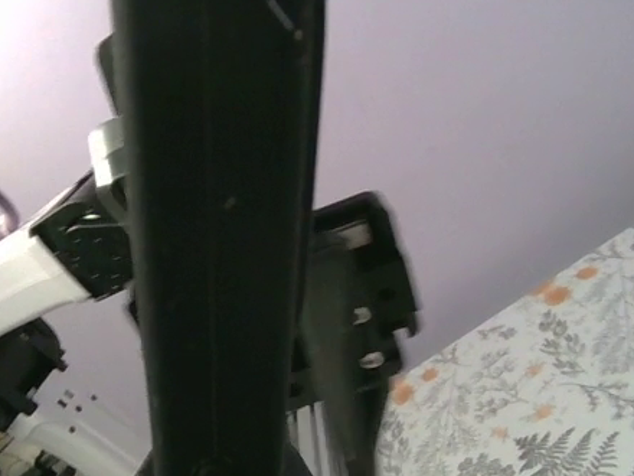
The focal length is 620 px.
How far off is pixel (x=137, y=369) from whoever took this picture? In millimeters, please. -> 839 mm
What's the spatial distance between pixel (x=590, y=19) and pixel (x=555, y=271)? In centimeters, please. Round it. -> 29 cm
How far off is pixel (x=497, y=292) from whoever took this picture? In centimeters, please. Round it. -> 82 cm
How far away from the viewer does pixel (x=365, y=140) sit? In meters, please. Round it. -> 0.74 m
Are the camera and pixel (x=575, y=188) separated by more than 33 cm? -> yep
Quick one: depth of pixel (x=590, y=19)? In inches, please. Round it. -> 28 in
